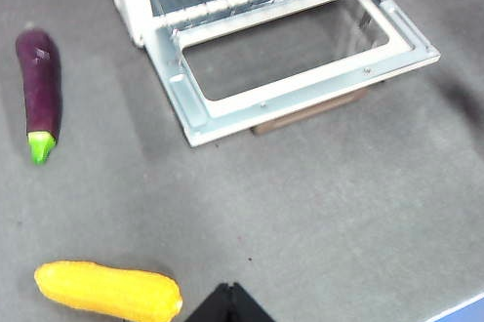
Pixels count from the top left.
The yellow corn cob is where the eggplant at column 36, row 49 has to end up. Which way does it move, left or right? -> Right.
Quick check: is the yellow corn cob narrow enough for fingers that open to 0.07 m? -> Yes.
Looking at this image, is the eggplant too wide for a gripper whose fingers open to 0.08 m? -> No.
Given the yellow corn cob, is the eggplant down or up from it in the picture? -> Up.
